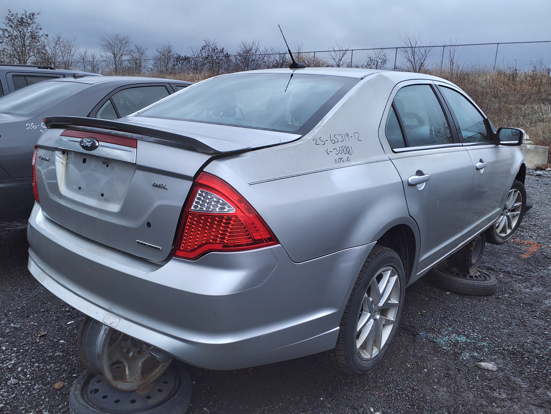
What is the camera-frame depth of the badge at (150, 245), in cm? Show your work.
Edges: (135, 241), (162, 249)
Physical span across the line of sight ≈ 9.5 cm
Span in pixels = sqrt((162 - 135)^2 + (249 - 241)^2) = 28 px
Focal length ≈ 410 px
Depth = focal length * physical span / span in pixels = 410 * 9.5 / 28 = 139.1 cm
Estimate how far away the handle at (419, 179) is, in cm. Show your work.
Edges: (407, 182), (430, 176)
Physical span across the line of sight ≈ 11.9 cm
Span in pixels = sqrt((430 - 407)^2 + (182 - 176)^2) = 24 px
Depth = focal length * physical span / span in pixels = 410 * 11.9 / 24 = 203.3 cm
